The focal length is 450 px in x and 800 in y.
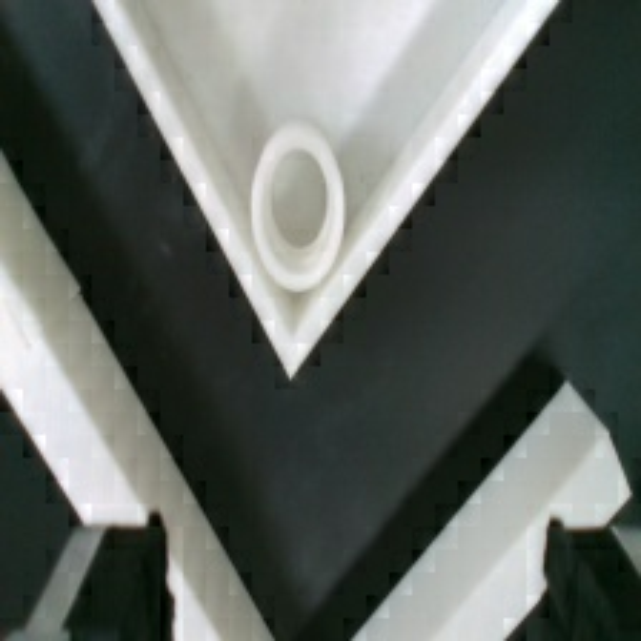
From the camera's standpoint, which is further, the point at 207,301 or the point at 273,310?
the point at 207,301

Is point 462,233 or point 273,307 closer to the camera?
point 273,307

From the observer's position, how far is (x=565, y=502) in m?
0.181

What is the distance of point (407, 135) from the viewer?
18.7cm

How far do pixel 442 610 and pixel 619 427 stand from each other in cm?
10.1

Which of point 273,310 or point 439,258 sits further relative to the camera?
point 439,258

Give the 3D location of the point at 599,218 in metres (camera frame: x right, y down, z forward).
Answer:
(0.119, -0.024, 0.197)

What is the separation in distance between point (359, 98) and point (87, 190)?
114 millimetres

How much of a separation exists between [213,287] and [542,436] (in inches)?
5.87

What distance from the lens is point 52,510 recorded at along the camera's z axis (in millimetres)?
206

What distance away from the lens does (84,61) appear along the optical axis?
178 mm

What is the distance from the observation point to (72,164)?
18.5 cm

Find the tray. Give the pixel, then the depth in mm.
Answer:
[173,87], 167 mm

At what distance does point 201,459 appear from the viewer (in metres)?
0.208

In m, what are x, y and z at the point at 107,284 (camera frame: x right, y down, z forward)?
(-0.093, -0.007, 0.194)

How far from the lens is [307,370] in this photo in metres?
0.202

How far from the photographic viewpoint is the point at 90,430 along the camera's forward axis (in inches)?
6.69

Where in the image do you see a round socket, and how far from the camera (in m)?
(299,207), 0.187 m

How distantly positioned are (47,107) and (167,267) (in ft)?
0.188
